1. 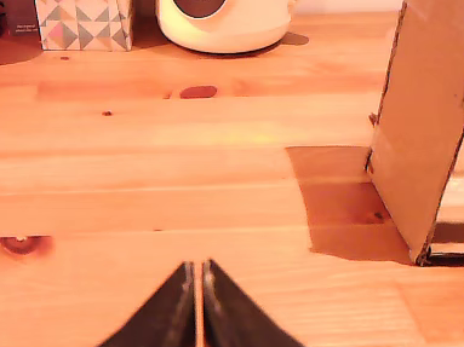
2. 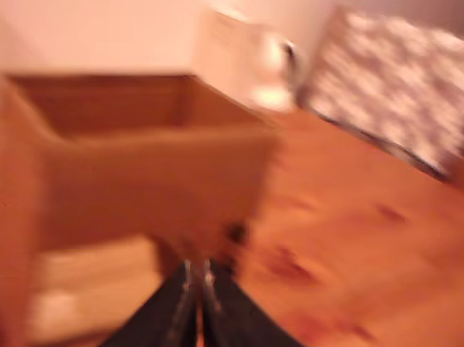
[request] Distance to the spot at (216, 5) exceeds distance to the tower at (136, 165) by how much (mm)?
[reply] Around 523 mm.
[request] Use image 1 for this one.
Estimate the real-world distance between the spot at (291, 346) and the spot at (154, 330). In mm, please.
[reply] Around 23 mm.
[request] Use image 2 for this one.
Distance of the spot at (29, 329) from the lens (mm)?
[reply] Around 330 mm.
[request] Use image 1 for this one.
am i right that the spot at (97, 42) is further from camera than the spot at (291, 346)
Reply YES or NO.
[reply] YES.
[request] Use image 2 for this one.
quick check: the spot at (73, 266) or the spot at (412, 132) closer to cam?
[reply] The spot at (73, 266).
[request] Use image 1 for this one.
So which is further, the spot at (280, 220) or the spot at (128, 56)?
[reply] The spot at (128, 56).
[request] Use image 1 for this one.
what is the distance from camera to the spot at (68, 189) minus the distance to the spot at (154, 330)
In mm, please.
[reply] Around 294 mm.
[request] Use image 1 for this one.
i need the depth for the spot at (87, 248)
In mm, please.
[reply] Around 339 mm.
